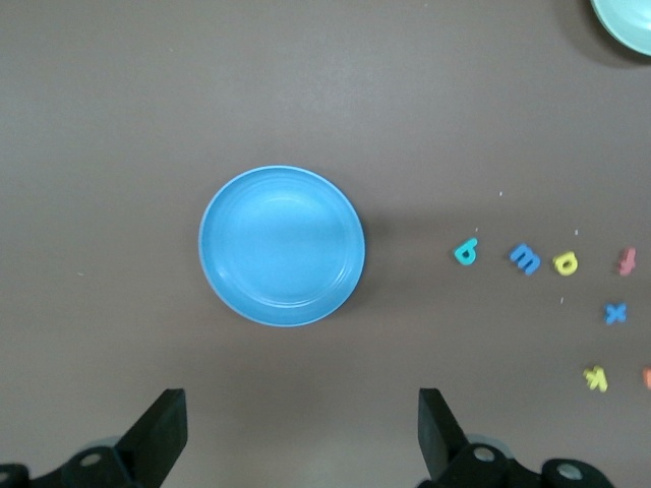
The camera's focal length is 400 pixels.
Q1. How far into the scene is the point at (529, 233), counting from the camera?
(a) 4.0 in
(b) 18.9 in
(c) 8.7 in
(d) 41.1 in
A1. b

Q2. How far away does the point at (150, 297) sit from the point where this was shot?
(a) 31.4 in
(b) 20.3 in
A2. b

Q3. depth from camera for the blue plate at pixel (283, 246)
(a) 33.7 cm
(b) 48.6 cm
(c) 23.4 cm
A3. b

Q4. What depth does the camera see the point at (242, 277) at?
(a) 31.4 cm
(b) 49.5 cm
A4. b

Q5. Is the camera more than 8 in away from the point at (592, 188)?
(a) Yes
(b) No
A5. a

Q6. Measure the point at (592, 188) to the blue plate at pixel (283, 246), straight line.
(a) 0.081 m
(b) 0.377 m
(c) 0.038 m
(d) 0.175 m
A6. b

